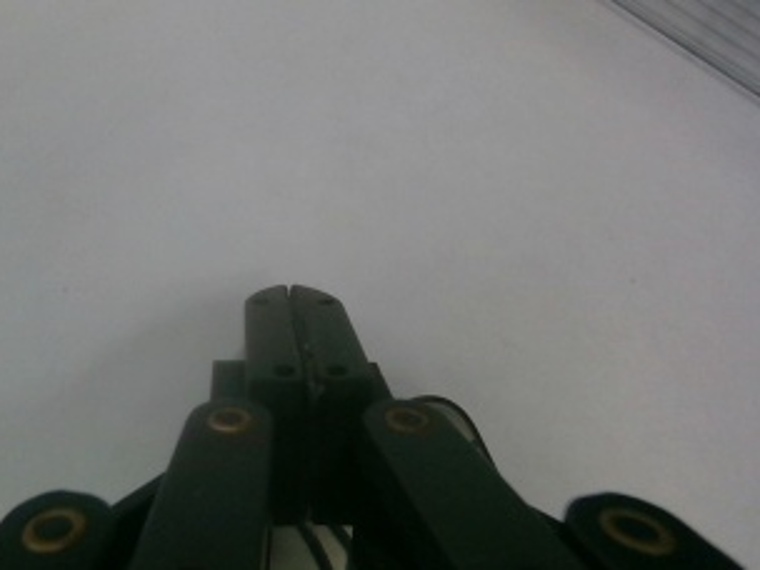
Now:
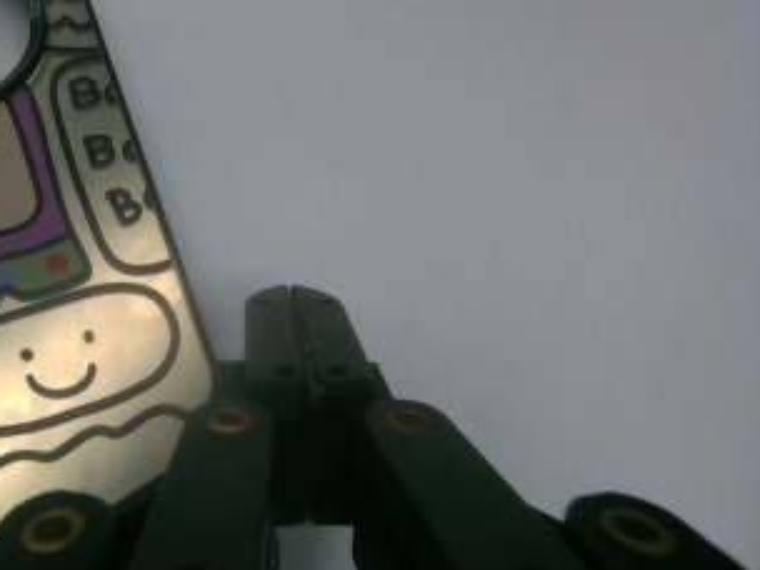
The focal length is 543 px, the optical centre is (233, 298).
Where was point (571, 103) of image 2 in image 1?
out of view
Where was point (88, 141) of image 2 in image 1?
out of view
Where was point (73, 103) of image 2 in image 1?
out of view
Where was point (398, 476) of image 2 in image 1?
on the gripper
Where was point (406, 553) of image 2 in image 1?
on the gripper
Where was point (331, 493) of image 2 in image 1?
on the gripper
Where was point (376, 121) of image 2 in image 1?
out of view
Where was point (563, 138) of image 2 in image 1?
out of view
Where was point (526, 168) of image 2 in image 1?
out of view
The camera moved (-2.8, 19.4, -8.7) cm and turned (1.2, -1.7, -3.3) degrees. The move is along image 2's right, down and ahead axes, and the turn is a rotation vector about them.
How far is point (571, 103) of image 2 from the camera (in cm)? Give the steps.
In image 1: out of view, so can't triangulate
Depth by eye: about 16.1 cm
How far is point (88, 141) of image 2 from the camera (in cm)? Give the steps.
In image 1: out of view, so can't triangulate
Depth by eye: about 11.2 cm
